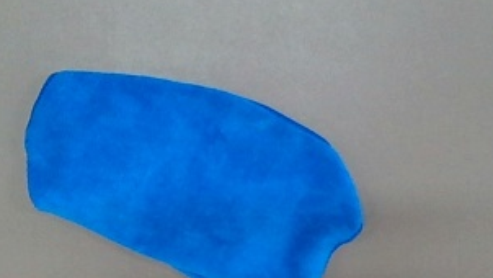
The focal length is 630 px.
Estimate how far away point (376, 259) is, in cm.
55.9
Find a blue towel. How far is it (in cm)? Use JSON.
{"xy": [203, 180], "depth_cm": 54.9}
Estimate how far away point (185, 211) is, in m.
0.550
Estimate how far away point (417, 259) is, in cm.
55.8
